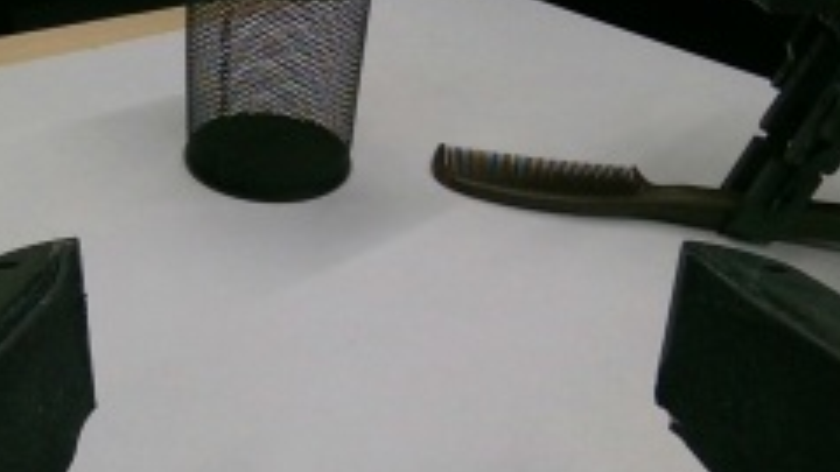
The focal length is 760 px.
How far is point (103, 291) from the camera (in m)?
0.288
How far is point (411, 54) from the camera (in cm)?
53.2
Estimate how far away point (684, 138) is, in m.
0.465
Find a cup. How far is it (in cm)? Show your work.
Location: (267, 61)
Edges: (187, 68), (358, 68)
Span in pixels = 358 - 187 = 171 px
Actual span ≈ 7.5 cm
Distance = focal length * actual span / span in pixels = 760 * 7.5 / 171 = 33.3 cm
